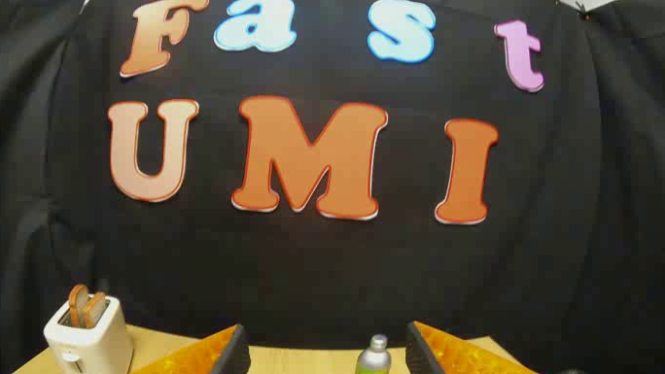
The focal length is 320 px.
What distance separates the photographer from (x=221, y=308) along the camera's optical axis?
78.3 cm

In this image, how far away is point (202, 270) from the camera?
0.777 metres

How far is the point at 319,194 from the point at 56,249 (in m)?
0.888

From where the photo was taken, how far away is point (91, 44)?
2.363 feet

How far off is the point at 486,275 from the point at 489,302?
0.112 metres

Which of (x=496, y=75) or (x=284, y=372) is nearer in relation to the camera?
(x=284, y=372)

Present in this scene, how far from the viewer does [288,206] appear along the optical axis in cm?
76.7

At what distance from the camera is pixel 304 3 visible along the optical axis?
0.737 m

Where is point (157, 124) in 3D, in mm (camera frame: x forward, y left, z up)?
(740, 459, 193)

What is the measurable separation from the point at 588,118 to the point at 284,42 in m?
0.970

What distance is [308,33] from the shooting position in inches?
29.07

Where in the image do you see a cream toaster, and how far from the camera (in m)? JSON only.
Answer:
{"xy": [88, 340], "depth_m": 0.352}

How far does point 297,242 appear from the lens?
774 millimetres

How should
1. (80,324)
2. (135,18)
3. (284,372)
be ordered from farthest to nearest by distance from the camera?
(135,18) → (284,372) → (80,324)

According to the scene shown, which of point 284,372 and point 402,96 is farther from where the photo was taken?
point 402,96

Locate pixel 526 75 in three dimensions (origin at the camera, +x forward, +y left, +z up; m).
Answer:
(0.768, -0.578, 0.388)

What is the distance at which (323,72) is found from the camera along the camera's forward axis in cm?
74.1

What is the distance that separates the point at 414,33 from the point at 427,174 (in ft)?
1.446
